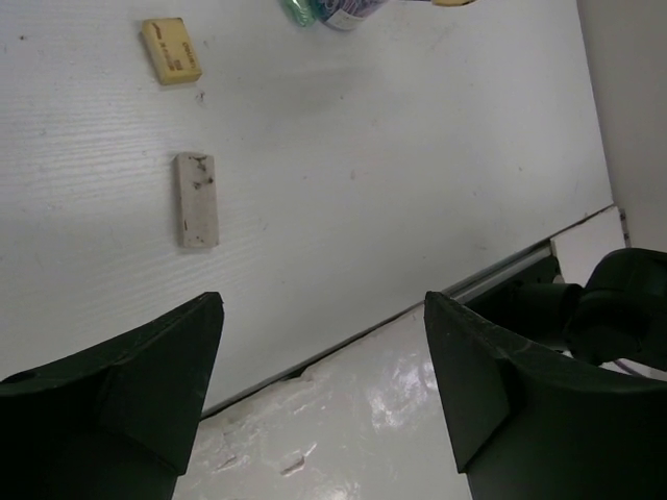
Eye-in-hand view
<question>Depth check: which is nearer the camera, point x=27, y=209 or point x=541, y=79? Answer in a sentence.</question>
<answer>Point x=27, y=209 is closer.</answer>
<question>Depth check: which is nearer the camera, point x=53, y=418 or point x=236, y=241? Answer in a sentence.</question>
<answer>Point x=53, y=418 is closer.</answer>
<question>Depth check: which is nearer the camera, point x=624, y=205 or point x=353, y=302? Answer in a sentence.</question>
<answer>Point x=353, y=302 is closer.</answer>
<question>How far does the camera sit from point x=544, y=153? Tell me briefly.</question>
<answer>Around 47.9 cm.</answer>
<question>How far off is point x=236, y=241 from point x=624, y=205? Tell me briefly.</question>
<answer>58.3 cm or so.</answer>
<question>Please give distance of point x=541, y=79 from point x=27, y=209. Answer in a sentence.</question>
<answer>The distance is about 52.6 cm.</answer>
